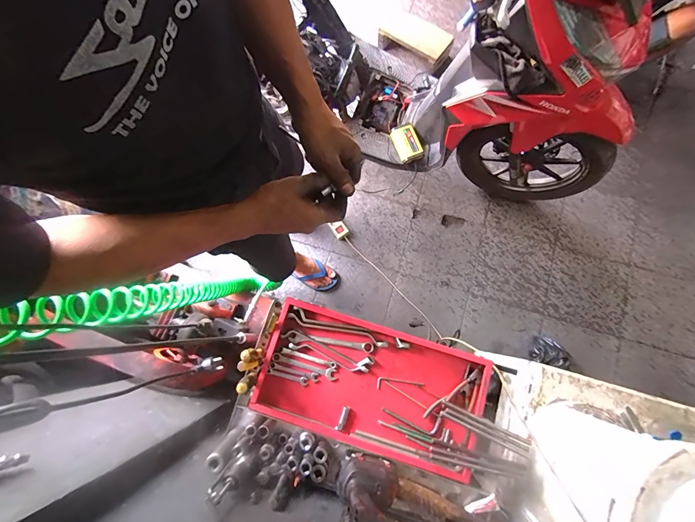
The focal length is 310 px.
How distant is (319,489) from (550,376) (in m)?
0.62

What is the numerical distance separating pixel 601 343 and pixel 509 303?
1.172ft

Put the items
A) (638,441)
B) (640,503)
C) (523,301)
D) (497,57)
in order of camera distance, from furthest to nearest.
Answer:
(523,301)
(497,57)
(638,441)
(640,503)

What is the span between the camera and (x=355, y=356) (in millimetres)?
726

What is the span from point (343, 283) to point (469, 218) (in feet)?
1.98

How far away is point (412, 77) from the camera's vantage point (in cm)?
113.3

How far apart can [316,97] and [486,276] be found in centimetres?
110.9

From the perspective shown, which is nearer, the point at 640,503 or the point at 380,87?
the point at 640,503

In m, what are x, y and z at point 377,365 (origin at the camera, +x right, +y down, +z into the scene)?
(0.070, 0.246, 0.732)

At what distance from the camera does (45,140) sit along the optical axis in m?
0.40

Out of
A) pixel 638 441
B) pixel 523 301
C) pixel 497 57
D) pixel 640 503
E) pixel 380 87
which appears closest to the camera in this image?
pixel 640 503

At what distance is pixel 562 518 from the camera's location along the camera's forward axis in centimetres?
60.7

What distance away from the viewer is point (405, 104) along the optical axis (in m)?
1.14

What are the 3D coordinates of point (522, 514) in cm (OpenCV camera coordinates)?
(36.6, 53.0, 65.2)

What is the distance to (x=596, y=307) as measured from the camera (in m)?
1.22

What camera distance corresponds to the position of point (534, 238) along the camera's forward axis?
1303 millimetres

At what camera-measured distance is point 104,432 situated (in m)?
0.51

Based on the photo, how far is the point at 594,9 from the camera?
53.8 centimetres

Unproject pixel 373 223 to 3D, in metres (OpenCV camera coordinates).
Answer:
(0.111, -0.163, 1.341)

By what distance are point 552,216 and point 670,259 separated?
0.46m

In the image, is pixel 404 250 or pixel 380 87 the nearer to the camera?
pixel 380 87

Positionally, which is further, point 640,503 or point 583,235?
point 583,235

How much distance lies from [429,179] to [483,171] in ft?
0.72
